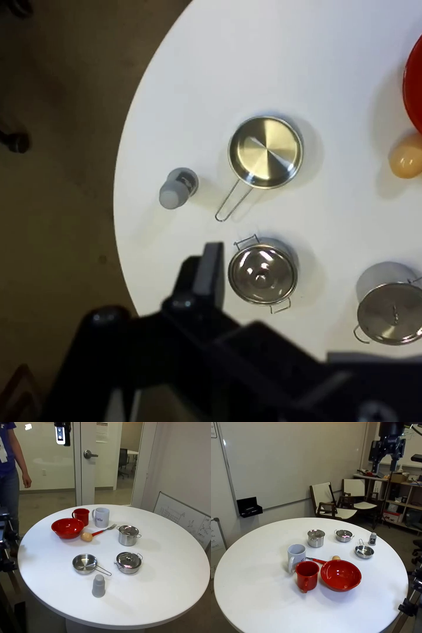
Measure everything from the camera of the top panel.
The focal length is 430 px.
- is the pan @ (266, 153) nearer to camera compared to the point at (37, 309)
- yes
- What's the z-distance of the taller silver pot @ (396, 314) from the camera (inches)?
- roughly 20.0 in
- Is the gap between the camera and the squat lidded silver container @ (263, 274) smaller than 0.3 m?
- no
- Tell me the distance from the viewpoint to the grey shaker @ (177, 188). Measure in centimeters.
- roughly 56.8 cm
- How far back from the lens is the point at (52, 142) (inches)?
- roughly 60.1 in
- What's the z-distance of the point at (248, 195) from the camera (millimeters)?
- roughly 612 mm
